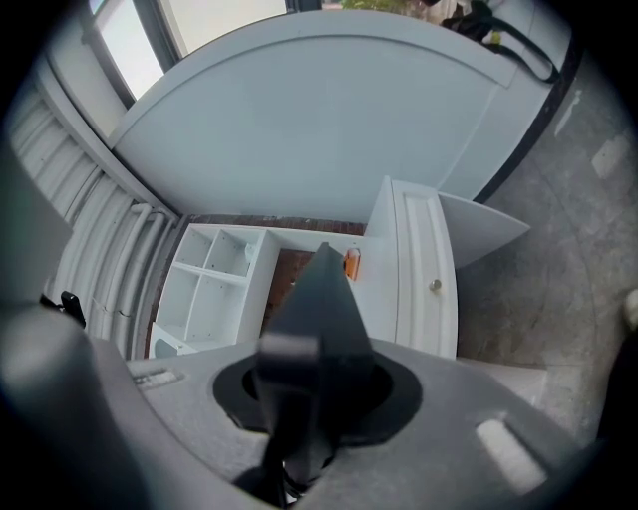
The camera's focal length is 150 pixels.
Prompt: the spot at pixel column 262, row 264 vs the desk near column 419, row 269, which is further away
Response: The spot at pixel column 262, row 264

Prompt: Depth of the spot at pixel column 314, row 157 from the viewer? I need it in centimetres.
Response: 69.4 centimetres

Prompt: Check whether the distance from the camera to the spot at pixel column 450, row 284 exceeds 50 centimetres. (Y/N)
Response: N

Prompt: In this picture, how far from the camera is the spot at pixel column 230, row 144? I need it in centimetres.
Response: 63.6 centimetres

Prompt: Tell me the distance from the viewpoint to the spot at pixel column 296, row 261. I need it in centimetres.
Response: 105.8 centimetres

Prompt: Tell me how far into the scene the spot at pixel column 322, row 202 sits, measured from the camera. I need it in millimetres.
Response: 1014 millimetres

